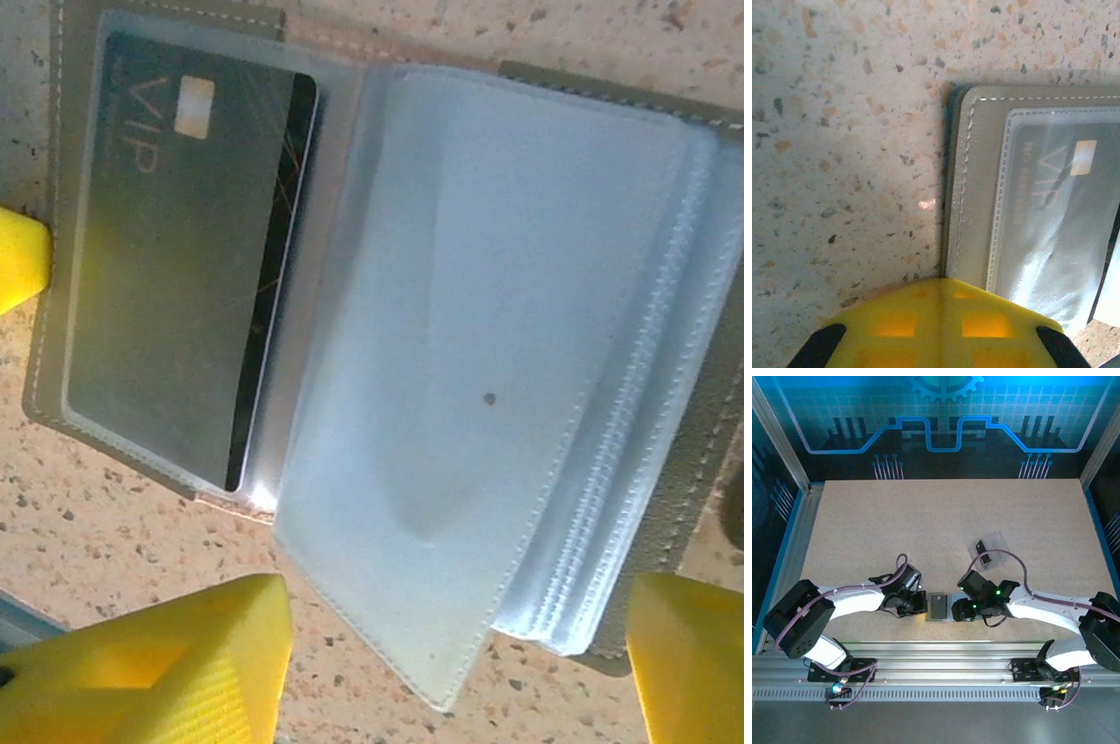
Prompt: How far should the hand move laterally to line up with the sleeved black card @ (183,264)? No need to be exact.
Response: It's 0.06 meters to the left.

Prompt: In the image from the wrist camera, what shift lines the gripper up on the loose sleeves @ (477,388)? No need to be exact.
Response: 0.00 meters to the right and 0.02 meters up.

Prompt: Project the fingertip-to-loose sleeves @ (477,388) vector onto the approach axis: how long is it? No need to be exact.
Response: Approx. 0.03 meters.

Prompt: How much further along its pointing direction must the tool tip go to reach the level of the sleeved black card @ (183,264)? No need to be exact.
Response: 0.05 meters forward.

Prompt: quick one: wrist camera frame, up or down for the fingers to point at the sleeved black card @ (183,264)
Response: Head up to aim at the sleeved black card @ (183,264).

